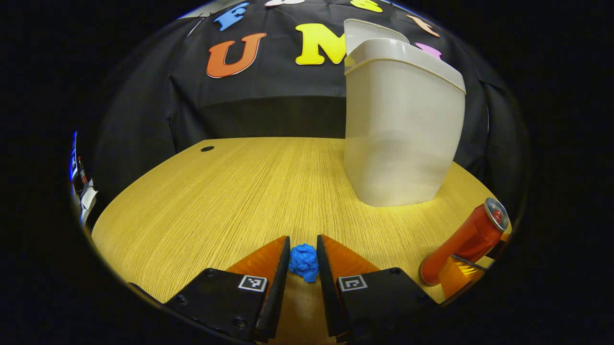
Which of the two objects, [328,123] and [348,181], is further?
[328,123]

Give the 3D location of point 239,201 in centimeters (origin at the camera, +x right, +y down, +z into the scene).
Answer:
(-10.0, 4.5, 21.5)

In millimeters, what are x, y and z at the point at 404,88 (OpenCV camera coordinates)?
(119, -119, 127)

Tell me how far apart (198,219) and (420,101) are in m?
0.355

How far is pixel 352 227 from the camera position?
0.182 meters

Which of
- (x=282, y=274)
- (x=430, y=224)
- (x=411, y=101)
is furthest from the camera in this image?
(x=430, y=224)

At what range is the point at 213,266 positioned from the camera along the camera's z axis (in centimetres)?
11.7

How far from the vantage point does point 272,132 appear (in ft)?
1.788

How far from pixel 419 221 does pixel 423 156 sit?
11.2 cm

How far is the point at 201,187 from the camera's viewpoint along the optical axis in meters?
0.242

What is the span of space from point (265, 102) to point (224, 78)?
235 millimetres

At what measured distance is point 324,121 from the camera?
50.9 centimetres

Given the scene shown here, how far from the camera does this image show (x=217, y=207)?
7.97 inches

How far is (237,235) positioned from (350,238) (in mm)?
136

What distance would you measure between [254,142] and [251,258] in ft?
1.511

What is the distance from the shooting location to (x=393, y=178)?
193mm

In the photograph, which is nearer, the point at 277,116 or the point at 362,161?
the point at 362,161

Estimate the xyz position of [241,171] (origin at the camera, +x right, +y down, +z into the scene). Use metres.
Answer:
(-0.137, -0.010, 0.305)

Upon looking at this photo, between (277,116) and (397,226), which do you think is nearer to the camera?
(397,226)

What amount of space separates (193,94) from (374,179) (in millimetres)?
767

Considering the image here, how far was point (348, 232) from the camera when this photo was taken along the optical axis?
17.5 centimetres

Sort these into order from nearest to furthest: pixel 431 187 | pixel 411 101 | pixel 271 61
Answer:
pixel 411 101, pixel 431 187, pixel 271 61

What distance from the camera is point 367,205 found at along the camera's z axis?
223 millimetres
